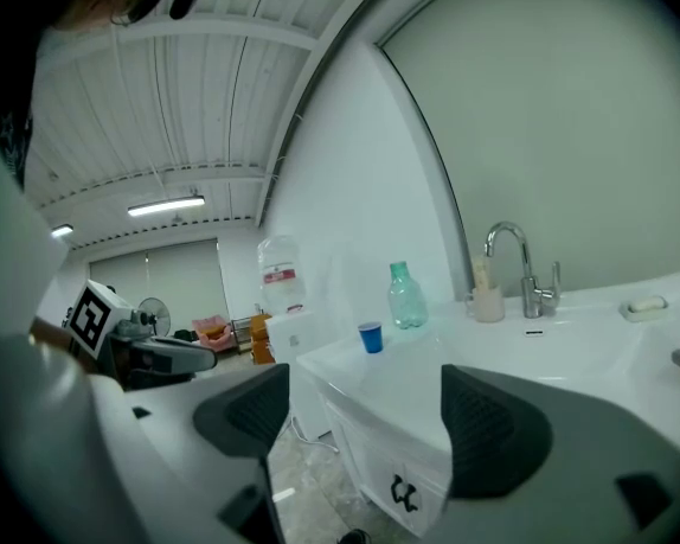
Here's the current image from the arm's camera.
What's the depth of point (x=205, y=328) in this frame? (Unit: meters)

3.057 meters.

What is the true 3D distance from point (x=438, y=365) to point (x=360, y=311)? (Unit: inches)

31.5 inches.

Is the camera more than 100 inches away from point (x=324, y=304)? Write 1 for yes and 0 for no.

0

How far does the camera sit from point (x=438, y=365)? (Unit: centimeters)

31.1 centimeters.

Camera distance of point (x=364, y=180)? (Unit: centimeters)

90.9 centimeters.

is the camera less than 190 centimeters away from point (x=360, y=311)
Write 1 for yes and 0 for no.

1

